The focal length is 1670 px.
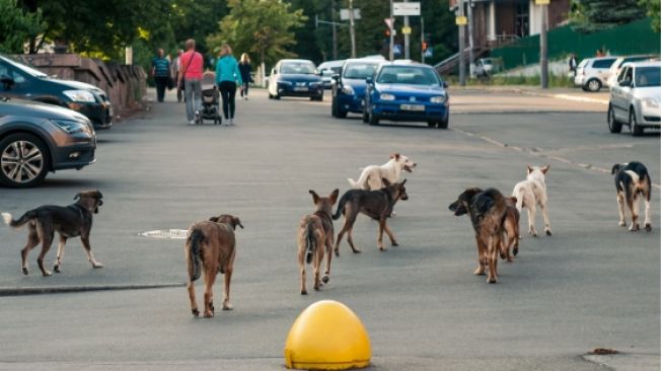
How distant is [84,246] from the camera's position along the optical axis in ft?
46.8

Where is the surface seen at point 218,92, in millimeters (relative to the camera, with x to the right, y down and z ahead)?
(-2586, -2131, 38406)

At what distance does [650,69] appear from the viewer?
3609 cm

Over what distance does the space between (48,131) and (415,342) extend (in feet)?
39.0

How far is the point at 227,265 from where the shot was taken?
459 inches

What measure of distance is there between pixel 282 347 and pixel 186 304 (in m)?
2.20

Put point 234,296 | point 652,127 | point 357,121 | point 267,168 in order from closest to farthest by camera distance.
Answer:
point 234,296 < point 267,168 < point 652,127 < point 357,121

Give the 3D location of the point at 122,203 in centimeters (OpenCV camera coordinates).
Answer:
(-241, 20, 1925)

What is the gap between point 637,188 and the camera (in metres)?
16.7

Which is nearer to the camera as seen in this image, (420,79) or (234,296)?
(234,296)

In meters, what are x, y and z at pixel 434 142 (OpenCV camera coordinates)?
(2.00, -0.83, 32.28)

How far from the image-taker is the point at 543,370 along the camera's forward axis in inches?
357

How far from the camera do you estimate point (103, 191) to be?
2069cm

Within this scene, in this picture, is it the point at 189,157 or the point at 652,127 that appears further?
the point at 652,127

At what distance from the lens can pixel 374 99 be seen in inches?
1524

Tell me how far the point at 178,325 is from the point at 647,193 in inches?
277

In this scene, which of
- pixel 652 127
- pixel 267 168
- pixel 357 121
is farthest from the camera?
pixel 357 121

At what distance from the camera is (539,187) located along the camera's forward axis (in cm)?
1645

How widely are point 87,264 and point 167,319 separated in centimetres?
330

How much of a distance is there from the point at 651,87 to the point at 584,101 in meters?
23.2

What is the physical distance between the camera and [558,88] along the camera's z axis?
250 ft

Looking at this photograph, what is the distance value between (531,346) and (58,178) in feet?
44.8

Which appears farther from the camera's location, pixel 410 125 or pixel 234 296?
pixel 410 125
